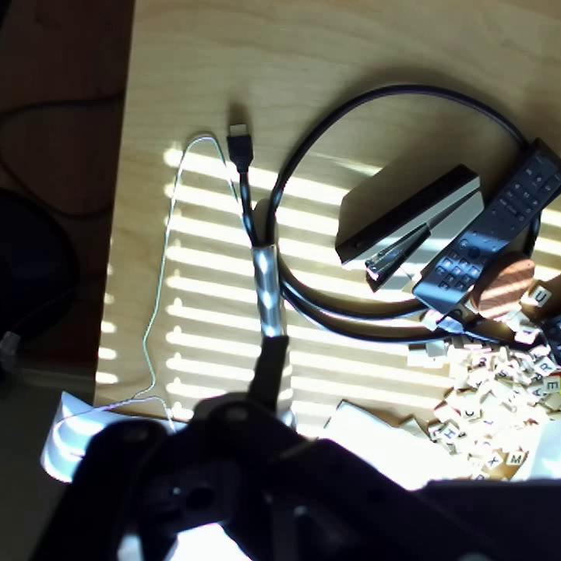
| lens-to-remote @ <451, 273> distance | 53.5 cm |
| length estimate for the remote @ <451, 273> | 17.6 cm |
